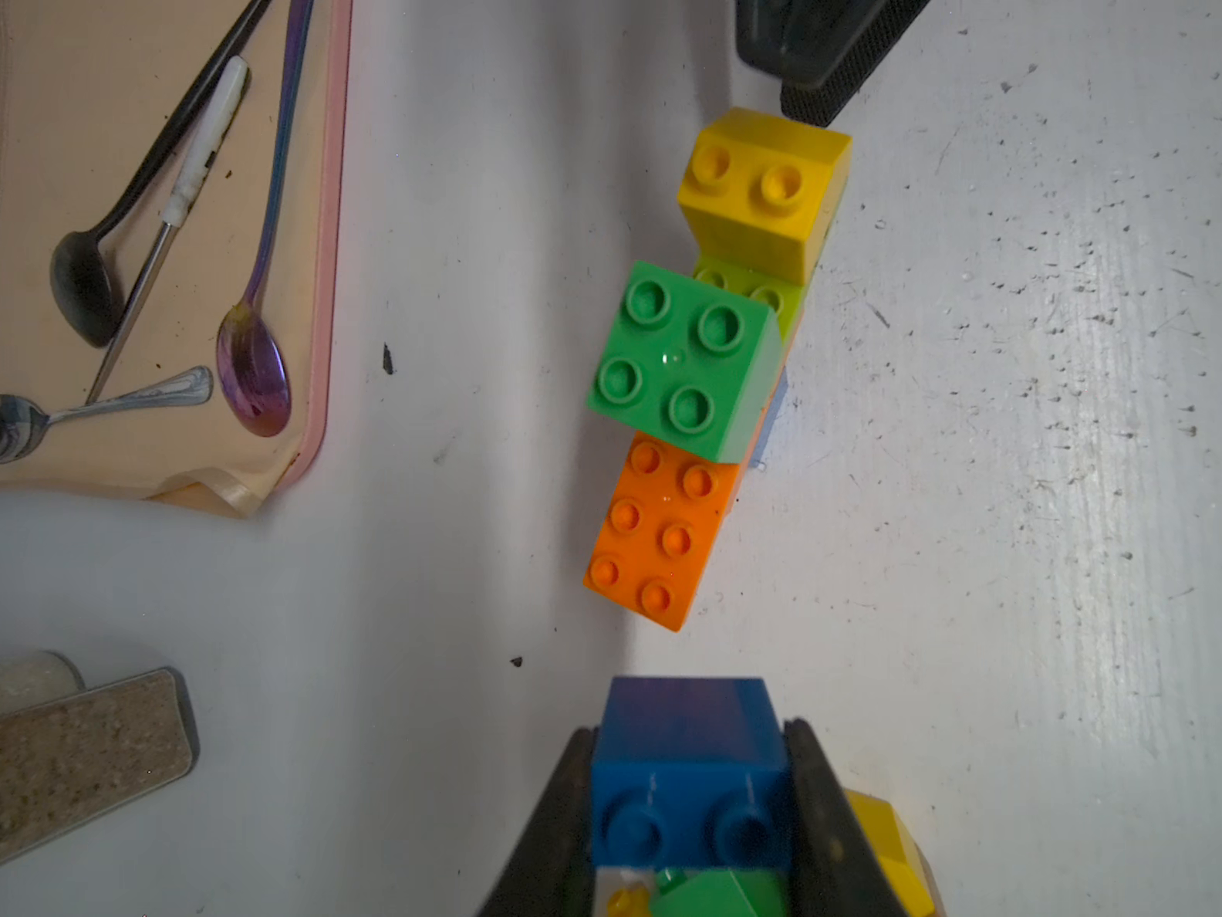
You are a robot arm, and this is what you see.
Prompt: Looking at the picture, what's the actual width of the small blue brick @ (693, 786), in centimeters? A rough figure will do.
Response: About 3 cm

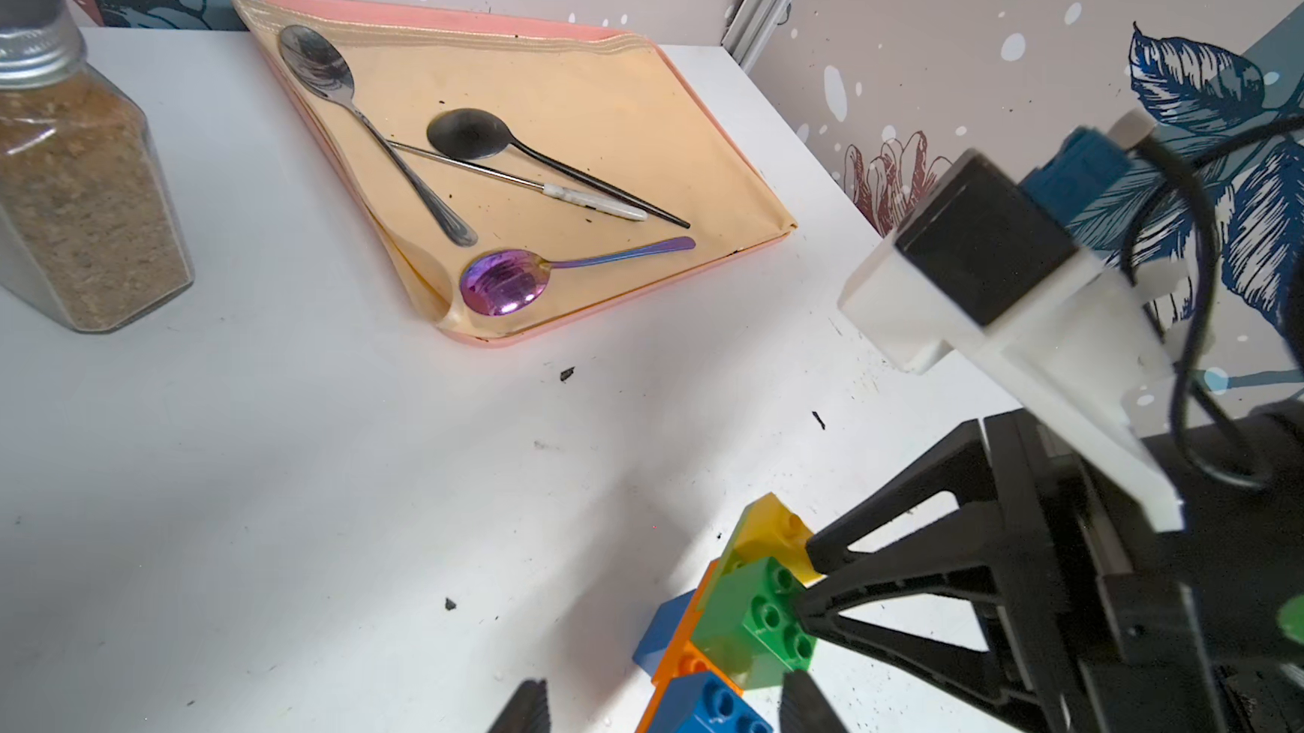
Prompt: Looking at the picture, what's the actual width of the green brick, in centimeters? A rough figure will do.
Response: About 4 cm

